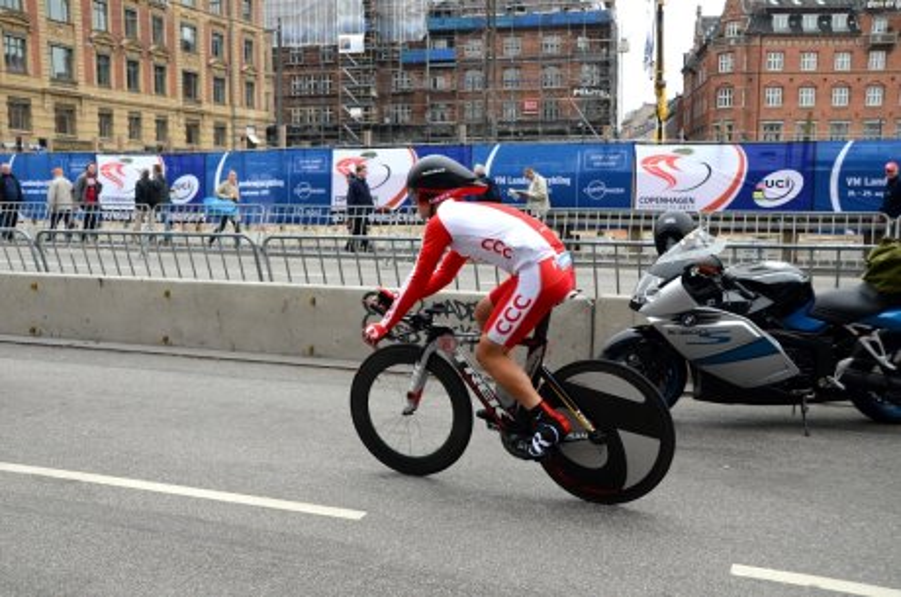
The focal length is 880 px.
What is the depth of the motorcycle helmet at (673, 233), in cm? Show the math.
Edges: (657, 253), (696, 221)
Actual span: about 35.9 cm
Apparent span = sqrt((696 - 657)^2 + (253 - 221)^2) = 50 px
Depth = focal length * actual span / apparent span = 880 * 35.9 / 50 = 631.8 cm
